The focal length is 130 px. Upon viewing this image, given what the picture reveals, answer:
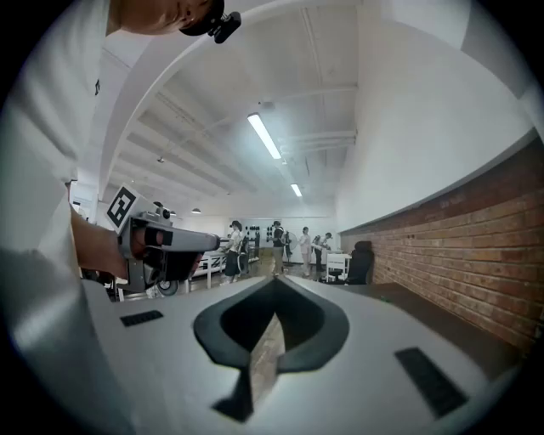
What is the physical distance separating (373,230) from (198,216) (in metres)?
6.21

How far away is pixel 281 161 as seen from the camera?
2.80m

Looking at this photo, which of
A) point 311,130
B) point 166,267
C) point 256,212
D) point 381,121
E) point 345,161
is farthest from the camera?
point 256,212

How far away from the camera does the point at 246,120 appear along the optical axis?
6.965 ft

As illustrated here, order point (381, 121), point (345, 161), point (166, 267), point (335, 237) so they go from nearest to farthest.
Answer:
point (166, 267)
point (381, 121)
point (345, 161)
point (335, 237)

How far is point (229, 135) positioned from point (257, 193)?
10.707ft

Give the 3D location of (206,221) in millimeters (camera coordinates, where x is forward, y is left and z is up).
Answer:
(5279, 3093, -357)

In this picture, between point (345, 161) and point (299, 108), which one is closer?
point (299, 108)

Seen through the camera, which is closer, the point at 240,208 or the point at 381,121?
the point at 381,121

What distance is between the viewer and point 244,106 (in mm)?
1790

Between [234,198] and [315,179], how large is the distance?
3542 millimetres

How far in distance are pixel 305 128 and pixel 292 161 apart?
2.353ft

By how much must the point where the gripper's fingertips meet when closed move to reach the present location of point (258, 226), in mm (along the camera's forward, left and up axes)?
(5287, 717, -505)

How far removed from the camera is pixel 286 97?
1552mm

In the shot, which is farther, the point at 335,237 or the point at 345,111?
the point at 335,237

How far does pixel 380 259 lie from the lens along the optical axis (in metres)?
1.34

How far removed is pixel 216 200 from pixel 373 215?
18.847 ft

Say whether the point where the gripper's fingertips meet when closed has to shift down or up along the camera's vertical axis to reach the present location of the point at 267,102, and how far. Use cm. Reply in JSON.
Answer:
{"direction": "up", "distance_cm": 152.3}

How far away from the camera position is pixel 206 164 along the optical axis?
3506 millimetres

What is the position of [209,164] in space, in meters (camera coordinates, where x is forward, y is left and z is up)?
(3.492, 2.003, 1.478)

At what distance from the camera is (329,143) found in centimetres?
191.9

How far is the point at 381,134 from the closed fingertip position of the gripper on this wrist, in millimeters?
1536

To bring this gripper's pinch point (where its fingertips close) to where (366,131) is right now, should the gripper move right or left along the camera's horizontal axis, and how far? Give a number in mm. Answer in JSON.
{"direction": "right", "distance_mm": 1133}

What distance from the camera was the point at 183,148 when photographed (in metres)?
2.68

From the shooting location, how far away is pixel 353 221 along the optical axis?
94.41 inches

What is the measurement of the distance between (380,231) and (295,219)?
398.2 cm

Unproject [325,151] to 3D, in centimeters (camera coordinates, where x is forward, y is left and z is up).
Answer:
(271.8, -116.5, 143.8)
